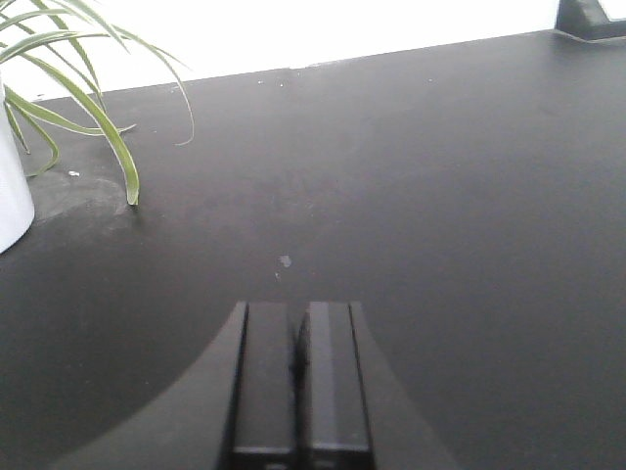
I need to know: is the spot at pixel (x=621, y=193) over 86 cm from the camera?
No
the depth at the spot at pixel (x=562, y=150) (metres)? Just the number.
0.47
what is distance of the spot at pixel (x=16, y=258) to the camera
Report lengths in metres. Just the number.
0.44
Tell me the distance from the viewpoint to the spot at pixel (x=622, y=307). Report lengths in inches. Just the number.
9
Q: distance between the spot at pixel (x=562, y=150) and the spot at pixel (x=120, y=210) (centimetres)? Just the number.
43
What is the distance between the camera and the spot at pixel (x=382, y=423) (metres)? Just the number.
0.08
